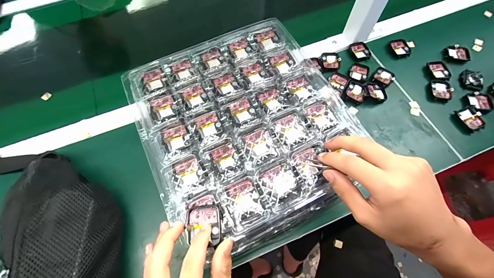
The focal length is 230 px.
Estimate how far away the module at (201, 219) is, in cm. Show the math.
Edges: (210, 204), (210, 246)
Real size ≈ 4.5 cm
Apparent size = 246 - 204 = 42 px
Distance = focal length * real size / apparent size = 230 * 4.5 / 42 = 24.6 cm
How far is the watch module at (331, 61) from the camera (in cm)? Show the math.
Edges: (320, 59), (341, 59)
Real size ≈ 4.5 cm
Apparent size = 341 - 320 = 21 px
Distance = focal length * real size / apparent size = 230 * 4.5 / 21 = 49.3 cm
